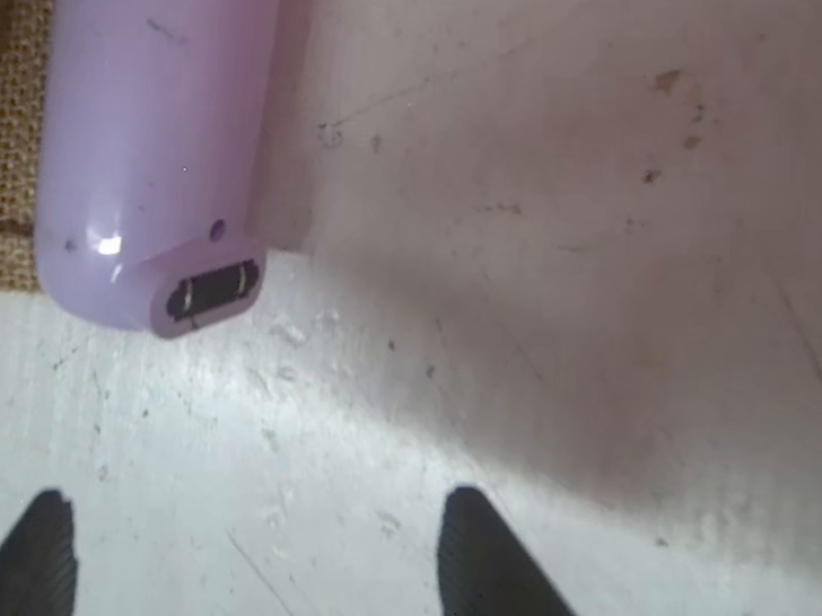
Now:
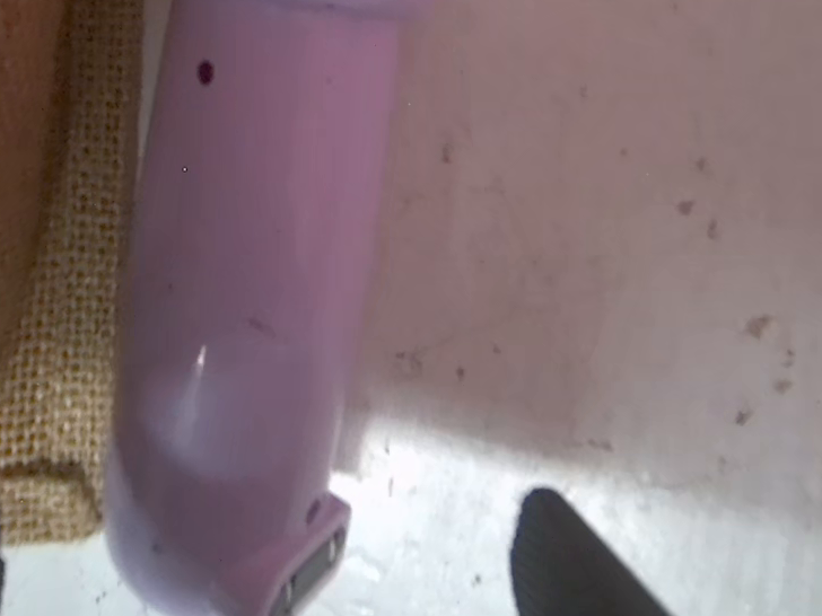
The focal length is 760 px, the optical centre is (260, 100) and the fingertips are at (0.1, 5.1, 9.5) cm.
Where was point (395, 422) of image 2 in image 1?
[316, 193]
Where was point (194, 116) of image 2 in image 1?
out of view
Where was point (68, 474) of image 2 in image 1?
[29, 231]
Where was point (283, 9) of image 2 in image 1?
out of view
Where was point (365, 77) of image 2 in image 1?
out of view
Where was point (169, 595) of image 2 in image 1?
[83, 292]
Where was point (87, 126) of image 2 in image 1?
out of view
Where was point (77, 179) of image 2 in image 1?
out of view
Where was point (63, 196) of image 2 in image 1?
out of view
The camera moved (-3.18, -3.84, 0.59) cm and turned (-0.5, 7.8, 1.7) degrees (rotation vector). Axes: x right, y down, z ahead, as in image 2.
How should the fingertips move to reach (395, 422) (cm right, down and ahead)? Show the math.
Same point in image 1: (316, 193)
Lens distortion: small
Corrected for the turn = (316, 193) rotated by (0.5, -7.8, -1.7) degrees = (215, 186)
Shift in y = 186 − 422 = -236 px
Pixels from centre = 186 − 100 = 86 px
Depth = (focal length × move down − pixels from centre × move ahead) ÷ shift = (760 × (-3.84) − 86 × 0.59) ÷ (-236) = (-2918.4 − 50.74) ÷ (-236) = -2969.14 ÷ (-236) = 12.6 cm
Right of the camera ≈ 2.3 cm
Down from the camera ≈ 5.0 cm
From the fingertips = (right, down, depth) − fingertips = (2.3, 5.0, 12.6) − (0.1, 5.1, 9.5) = (2.2, -0.1, 3.1) cm
Between the fingers? no
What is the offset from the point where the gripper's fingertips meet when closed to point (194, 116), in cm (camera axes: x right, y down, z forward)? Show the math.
Same point in image 1: out of view, so can't triangulate
Depth ≈ 10.1 cm
Right of the camera = (x − centre x) × depth ÷ focal length = (194 − 260) × 10.1 ÷ 760 = -0.9 cm
Down from the camera = (y − centre y) × depth ÷ focal length = (116 − 100) × 10.1 ÷ 760 = 0.2 cm
From the fingertips = (right, down, depth) − fingertips = (-0.9, 0.2, 10.1) − (0.1, 5.1, 9.5) = (-1.0, -4.9, 0.6) cm
Between the fingers? no
